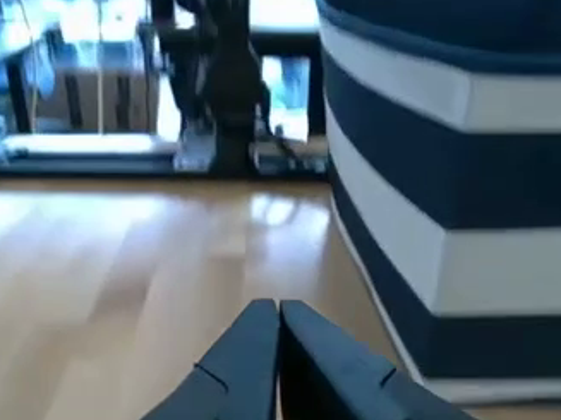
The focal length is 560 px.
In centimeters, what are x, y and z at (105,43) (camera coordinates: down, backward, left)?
(-96.7, -315.0, 101.9)

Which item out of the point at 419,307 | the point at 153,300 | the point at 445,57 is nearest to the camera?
the point at 445,57

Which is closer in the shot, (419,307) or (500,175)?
(500,175)

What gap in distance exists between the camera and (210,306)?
532 millimetres

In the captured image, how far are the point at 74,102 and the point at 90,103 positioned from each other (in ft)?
0.31

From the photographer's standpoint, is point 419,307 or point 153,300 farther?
point 153,300

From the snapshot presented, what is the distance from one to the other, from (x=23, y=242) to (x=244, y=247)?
26.0cm

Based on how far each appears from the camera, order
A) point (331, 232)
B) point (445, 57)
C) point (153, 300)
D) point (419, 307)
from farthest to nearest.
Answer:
point (331, 232) → point (153, 300) → point (419, 307) → point (445, 57)

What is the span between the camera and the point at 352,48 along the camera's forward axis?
45.2 cm

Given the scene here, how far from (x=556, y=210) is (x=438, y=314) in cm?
10.0

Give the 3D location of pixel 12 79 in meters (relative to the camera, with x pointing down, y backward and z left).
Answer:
(-0.623, -2.517, 1.273)

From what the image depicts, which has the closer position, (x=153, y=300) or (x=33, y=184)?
(x=153, y=300)

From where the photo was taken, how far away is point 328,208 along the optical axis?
0.73 meters

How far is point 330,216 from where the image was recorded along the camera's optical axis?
0.71m

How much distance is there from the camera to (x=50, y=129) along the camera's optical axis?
10.801ft

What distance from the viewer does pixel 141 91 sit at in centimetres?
325.8

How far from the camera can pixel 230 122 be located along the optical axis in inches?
29.14

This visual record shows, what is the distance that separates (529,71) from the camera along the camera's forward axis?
1.005 ft

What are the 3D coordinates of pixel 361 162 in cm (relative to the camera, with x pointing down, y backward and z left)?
(-4.1, -49.7, -6.8)

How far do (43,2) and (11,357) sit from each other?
3.20 metres

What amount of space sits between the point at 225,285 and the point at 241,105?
269 mm

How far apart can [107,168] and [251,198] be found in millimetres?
220

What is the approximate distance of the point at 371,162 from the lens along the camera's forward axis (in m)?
0.47
